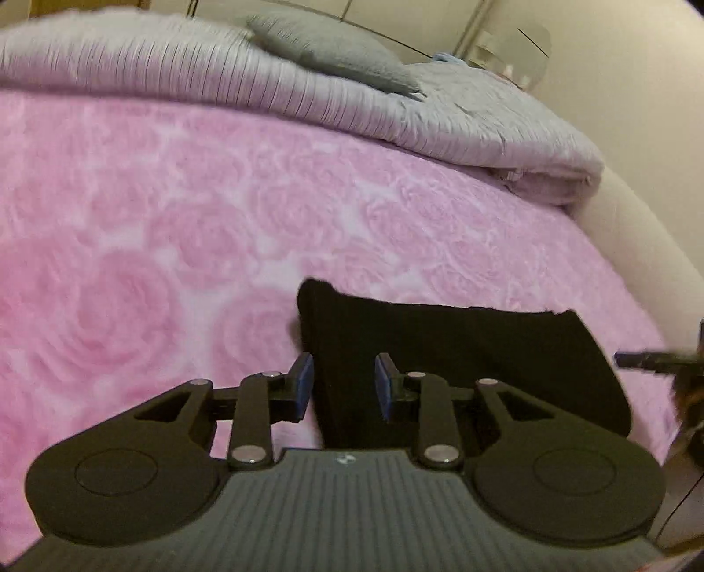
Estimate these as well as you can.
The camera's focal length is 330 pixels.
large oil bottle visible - no
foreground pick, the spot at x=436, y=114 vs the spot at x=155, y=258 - the spot at x=155, y=258
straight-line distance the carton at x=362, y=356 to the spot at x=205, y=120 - not found
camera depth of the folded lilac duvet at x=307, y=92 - 22 inches
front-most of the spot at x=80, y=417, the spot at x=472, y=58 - the spot at x=80, y=417
